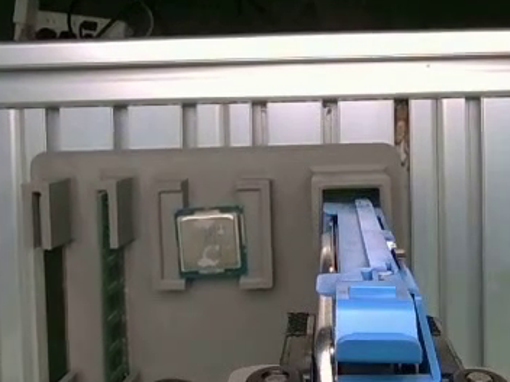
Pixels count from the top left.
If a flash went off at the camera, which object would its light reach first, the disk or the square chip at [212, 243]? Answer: the disk
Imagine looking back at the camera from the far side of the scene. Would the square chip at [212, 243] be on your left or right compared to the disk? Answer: right
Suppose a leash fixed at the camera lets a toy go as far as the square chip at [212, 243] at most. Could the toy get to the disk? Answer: yes
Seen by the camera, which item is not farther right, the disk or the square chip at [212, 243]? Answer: the square chip
